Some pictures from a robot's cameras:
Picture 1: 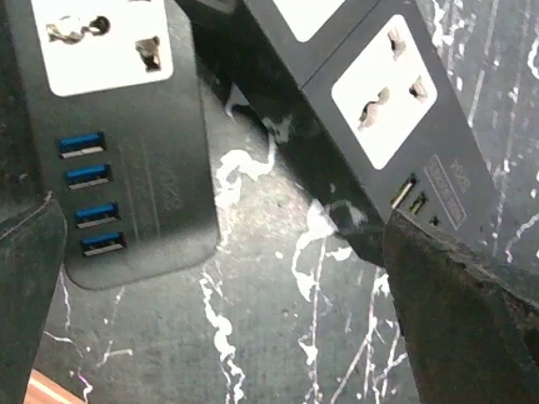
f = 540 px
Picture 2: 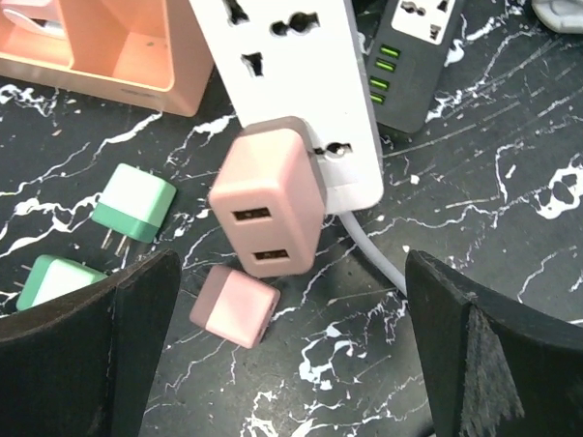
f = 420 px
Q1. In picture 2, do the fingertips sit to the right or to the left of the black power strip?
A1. Left.

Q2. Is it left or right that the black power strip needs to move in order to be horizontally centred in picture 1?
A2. Right.

